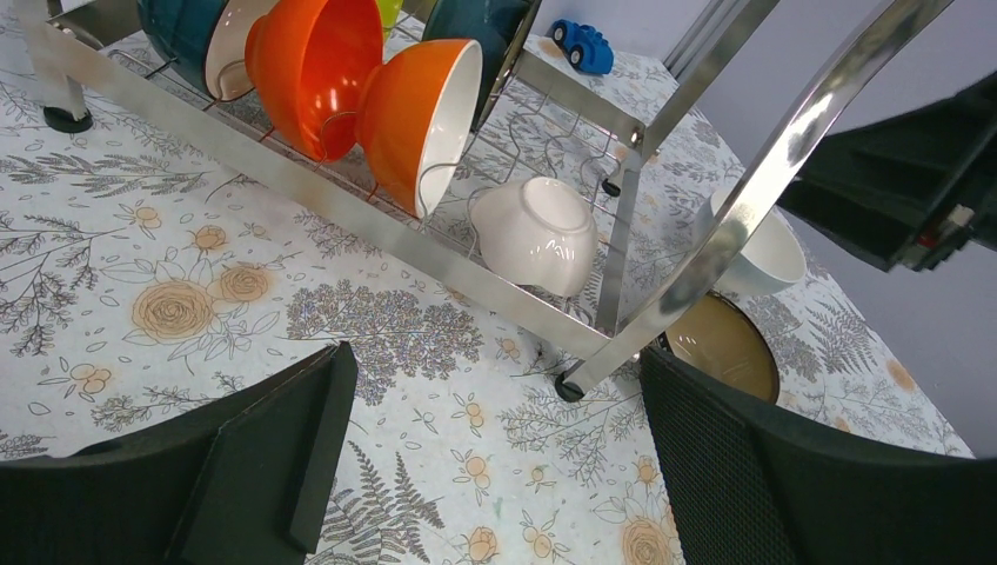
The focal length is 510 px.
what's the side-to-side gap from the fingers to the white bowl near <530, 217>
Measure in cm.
Right 2.1 centimeters.

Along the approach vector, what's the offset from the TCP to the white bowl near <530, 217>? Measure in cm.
16.7 centimeters.

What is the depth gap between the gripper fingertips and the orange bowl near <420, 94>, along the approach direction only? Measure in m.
0.182 meters.

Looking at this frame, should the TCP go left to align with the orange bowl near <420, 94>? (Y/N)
Y.

